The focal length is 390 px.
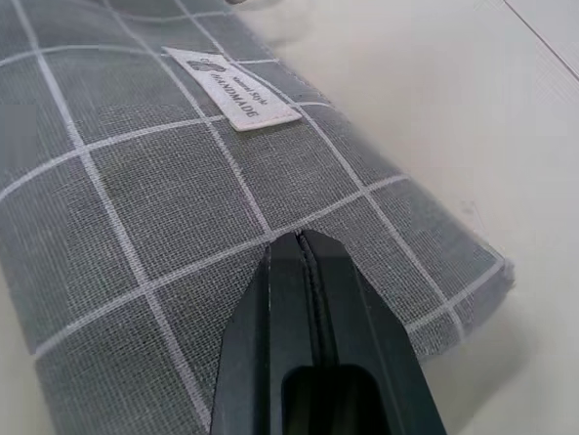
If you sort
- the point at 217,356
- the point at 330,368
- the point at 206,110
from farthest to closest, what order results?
1. the point at 206,110
2. the point at 217,356
3. the point at 330,368

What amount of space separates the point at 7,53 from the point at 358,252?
0.119m

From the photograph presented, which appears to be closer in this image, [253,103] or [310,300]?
[310,300]

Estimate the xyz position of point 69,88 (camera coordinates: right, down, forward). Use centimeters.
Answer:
(-6.4, -3.8, 10.9)

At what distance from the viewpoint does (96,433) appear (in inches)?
3.02

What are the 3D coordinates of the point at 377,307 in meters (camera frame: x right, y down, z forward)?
(0.016, 0.016, 0.069)

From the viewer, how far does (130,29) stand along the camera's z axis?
0.460 ft

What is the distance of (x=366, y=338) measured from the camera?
0.063m

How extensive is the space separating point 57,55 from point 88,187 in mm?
52

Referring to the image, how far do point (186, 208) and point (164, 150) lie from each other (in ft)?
0.062

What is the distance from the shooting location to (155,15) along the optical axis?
15.4 cm

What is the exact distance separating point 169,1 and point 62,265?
0.129 metres

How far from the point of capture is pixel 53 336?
83mm

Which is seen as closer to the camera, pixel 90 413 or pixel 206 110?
pixel 90 413

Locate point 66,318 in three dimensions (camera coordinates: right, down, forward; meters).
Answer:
(-0.049, 0.022, 0.084)

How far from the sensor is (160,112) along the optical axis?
0.112m

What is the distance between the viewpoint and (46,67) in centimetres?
11.2

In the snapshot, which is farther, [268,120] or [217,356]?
[268,120]

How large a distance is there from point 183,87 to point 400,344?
101mm

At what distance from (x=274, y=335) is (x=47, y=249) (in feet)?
0.207

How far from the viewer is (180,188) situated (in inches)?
3.99

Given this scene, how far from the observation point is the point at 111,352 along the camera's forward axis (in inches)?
3.16

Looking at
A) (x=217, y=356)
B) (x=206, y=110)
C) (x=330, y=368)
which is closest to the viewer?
(x=330, y=368)
